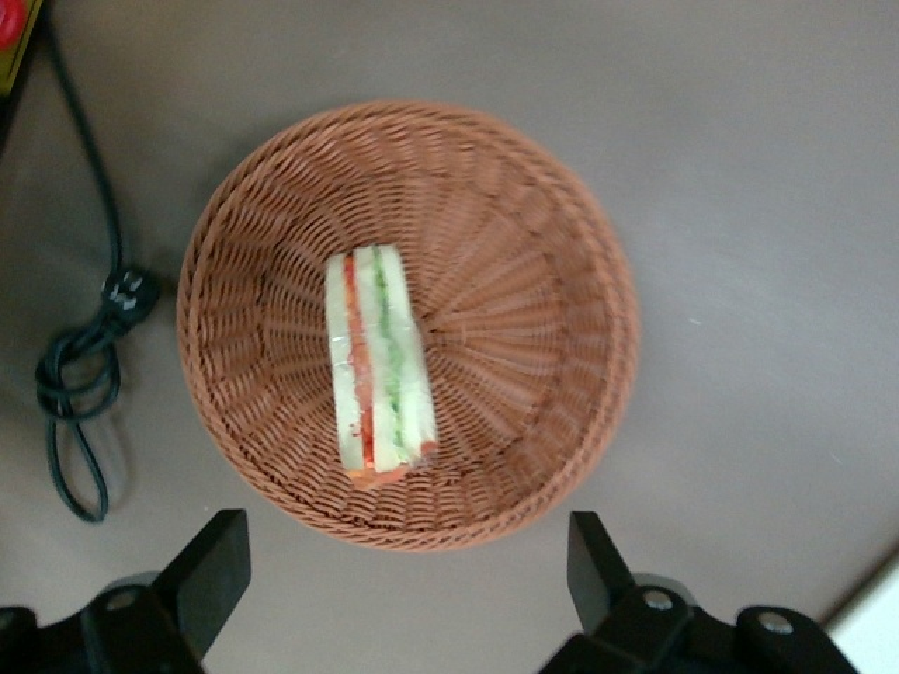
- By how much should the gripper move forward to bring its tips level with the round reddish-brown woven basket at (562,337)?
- 21.9 centimeters
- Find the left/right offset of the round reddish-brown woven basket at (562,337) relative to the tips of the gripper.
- 8.9 centimeters right
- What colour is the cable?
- Dark, close to black
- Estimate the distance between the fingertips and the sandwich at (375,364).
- 16.0 centimeters
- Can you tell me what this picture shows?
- A sandwich with red and green fillings lies in a round woven basket on a grey surface, with a bundled dark cable to the left and two black gripper fingers at the bottom.
